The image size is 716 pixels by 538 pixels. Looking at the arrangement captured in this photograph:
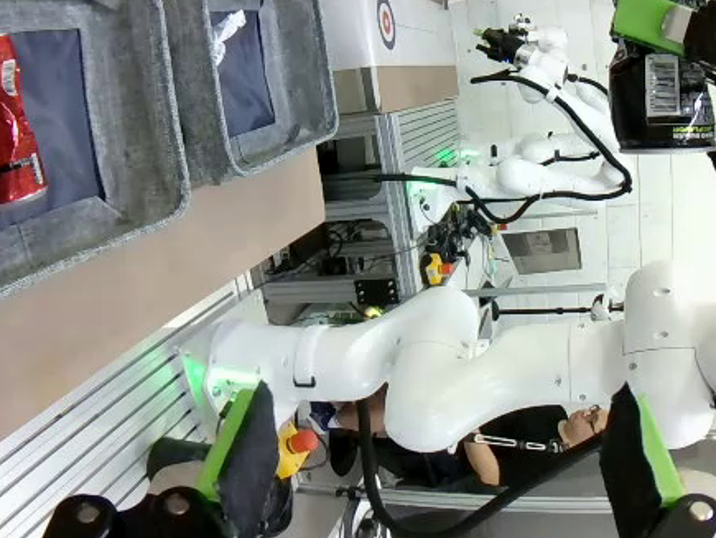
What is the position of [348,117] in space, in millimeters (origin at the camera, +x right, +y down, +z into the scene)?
(-33, -456, 1766)

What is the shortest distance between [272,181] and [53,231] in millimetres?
394

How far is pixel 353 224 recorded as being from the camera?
2341 mm

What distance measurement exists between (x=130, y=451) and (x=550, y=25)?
3010 mm

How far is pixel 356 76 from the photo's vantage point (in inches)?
66.89

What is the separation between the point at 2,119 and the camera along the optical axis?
0.367 m

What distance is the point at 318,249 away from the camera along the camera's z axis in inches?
92.82

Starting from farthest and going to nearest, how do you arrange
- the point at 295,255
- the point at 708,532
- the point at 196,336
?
the point at 295,255 > the point at 196,336 > the point at 708,532

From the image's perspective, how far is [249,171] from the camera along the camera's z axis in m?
0.613

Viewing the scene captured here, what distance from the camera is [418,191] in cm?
188.4

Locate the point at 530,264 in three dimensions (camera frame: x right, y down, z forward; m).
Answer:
(0.785, -0.021, 2.646)

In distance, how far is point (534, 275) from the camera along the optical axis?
274.7 centimetres

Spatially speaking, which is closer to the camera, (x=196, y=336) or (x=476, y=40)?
(x=196, y=336)

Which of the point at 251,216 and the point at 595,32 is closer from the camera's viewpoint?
the point at 251,216

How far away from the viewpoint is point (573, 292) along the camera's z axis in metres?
3.174

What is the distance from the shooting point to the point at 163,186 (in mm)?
530

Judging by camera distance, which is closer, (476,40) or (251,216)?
(251,216)

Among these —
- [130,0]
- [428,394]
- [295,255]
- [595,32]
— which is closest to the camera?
[130,0]

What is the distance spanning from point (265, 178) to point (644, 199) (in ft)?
9.320

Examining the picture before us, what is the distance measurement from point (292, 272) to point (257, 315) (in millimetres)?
1211

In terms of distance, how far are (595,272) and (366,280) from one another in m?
1.769

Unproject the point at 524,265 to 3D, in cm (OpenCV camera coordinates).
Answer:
(75.6, -1.3, 265.5)

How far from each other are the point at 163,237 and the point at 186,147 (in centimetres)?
9.8
